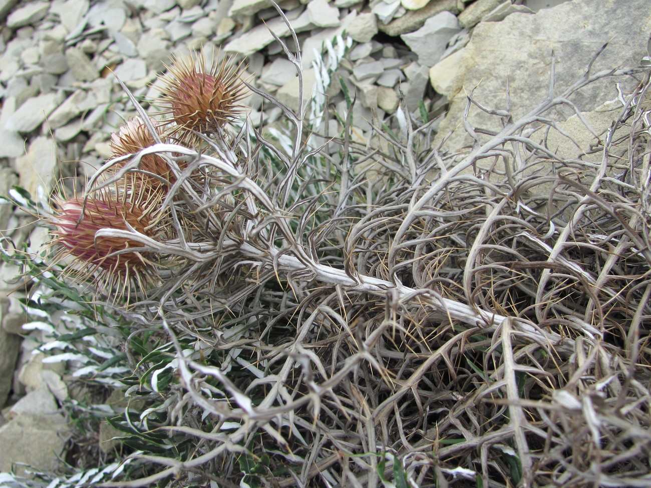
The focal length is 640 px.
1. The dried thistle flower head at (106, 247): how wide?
4 centimetres
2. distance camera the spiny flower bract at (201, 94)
27 centimetres
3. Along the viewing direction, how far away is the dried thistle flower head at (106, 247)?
25 centimetres
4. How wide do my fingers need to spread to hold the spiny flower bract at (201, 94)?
4 centimetres
